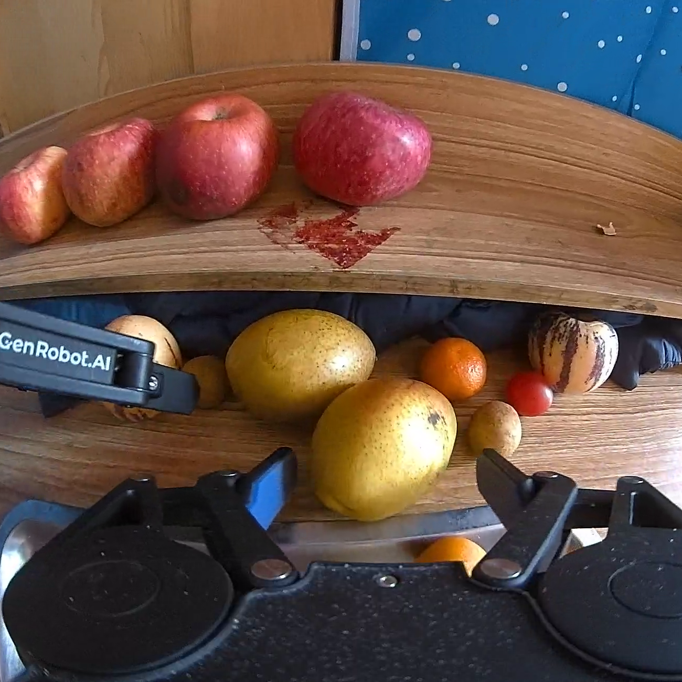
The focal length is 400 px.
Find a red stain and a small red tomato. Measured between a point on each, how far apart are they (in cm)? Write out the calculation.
Red stain: at (333, 237), depth ≈ 17.5 cm
Small red tomato: at (529, 392), depth ≈ 19.2 cm
Offset across the image ≈ 12.1 cm
Depth offset = 19.2 - 17.5 = 1.7 cm
Distance = √(offset across the image² + depth offset²) = √(12.1² + 1.7²) = 12.2 cm
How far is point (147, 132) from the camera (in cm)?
15.4
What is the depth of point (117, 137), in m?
0.142
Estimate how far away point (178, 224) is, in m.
0.176
